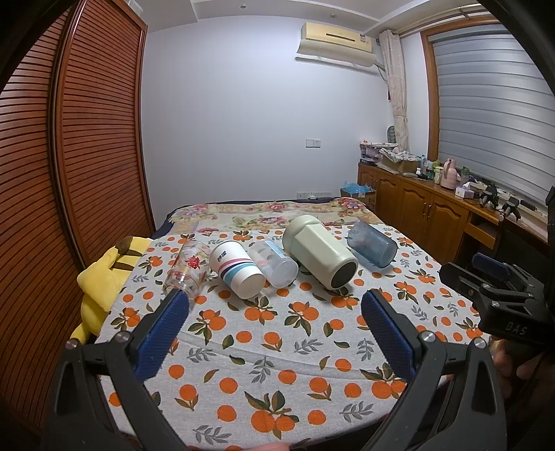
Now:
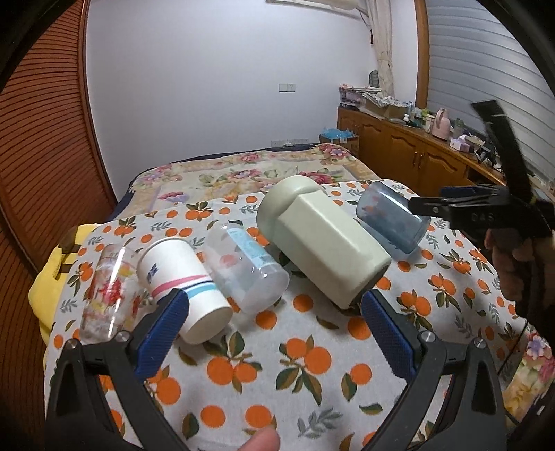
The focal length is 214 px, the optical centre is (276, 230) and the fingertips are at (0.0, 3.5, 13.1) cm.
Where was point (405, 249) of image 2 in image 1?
[379, 265]
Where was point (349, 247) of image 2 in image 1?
[331, 251]
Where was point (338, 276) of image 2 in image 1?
[323, 264]
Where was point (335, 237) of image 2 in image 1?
[324, 246]
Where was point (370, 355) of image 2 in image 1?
[344, 316]
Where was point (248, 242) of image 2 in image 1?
[277, 247]
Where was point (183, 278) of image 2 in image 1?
[239, 258]
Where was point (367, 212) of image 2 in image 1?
[357, 243]
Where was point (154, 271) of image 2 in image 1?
[224, 254]
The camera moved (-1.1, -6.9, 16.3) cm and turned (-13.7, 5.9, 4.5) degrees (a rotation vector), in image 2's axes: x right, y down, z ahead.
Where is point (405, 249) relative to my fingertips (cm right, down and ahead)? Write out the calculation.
Match in image 1: (379, 265)
Lens distortion: too large to triangulate
Depth ≈ 24.8 cm
Right of the camera ≈ 17.3 cm
Down from the camera ≈ 2.5 cm
Offset = (right, down, depth) - fingertips = (17.3, 2.5, 24.8) - (0.0, 3.5, 13.1) = (17.3, -1.0, 11.7) cm
If I closed now, would that point be between the fingertips? no
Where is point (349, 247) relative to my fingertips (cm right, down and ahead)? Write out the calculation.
Match in image 1: (331, 251)
Lens distortion: small
Corrected for the turn = (331, 251) rotated by (13.7, -5.9, -4.5) degrees = (308, 196)
Disparity in y = 196 - 247 = -51 px
Pixels from centre = 196 - 230 = -34 px
Depth = (focal length * move down - pixels from centre * move ahead) / disparity = (214 * (-6.9) - (-34) * 16.3) / (-51) = (-1476.6 - (-554.2)) / (-51) = -922.4 / (-51) = 18.1 cm
Right of the camera ≈ 6.5 cm
Down from the camera ≈ 1.5 cm
Offset = (right, down, depth) - fingertips = (6.5, 1.5, 18.1) - (0.0, 3.5, 13.1) = (6.5, -2.0, 5.0) cm
If I closed now, would that point be between the fingertips? no
